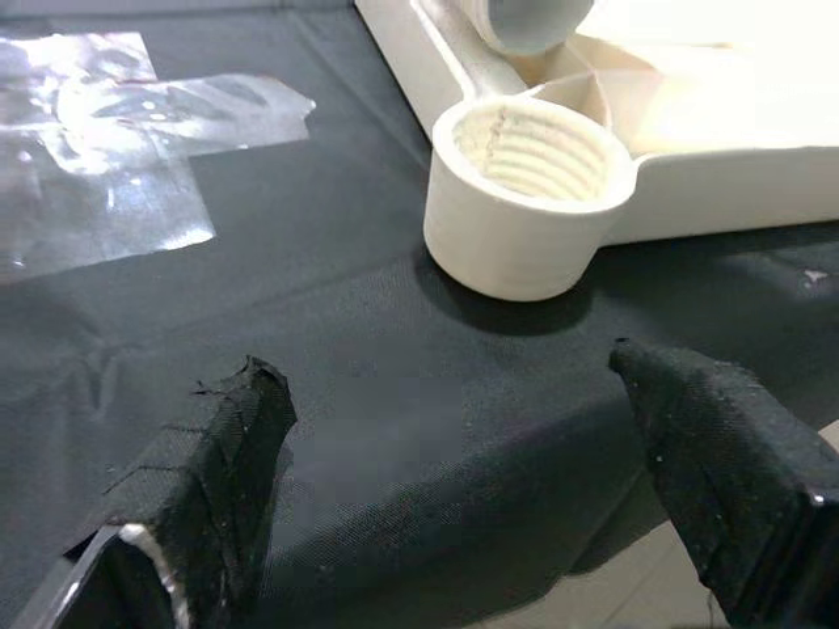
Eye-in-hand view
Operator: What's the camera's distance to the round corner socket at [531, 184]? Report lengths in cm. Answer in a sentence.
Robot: The distance between the lens and the round corner socket at [531, 184] is 18.0 centimetres.
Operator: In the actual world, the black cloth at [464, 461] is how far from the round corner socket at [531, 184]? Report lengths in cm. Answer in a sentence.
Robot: Between the black cloth at [464, 461] and the round corner socket at [531, 184], the distance is 9.7 centimetres.
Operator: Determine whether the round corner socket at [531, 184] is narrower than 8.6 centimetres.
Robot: yes
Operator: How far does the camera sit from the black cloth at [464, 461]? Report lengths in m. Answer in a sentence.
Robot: The range from the camera to the black cloth at [464, 461] is 0.137 metres.
